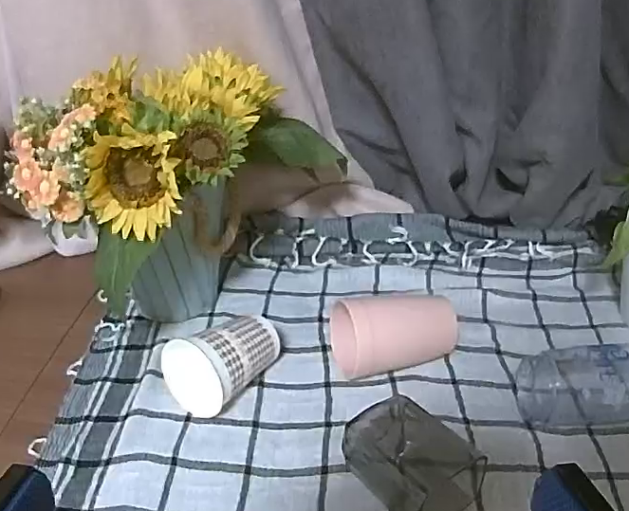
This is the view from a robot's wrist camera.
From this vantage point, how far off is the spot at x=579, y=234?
69.2 centimetres
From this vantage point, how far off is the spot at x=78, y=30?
59.4 centimetres
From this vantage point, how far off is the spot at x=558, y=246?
70.4 centimetres
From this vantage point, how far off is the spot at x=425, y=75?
61.4 centimetres
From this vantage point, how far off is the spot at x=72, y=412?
49.4 centimetres
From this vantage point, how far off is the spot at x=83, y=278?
72.2 centimetres
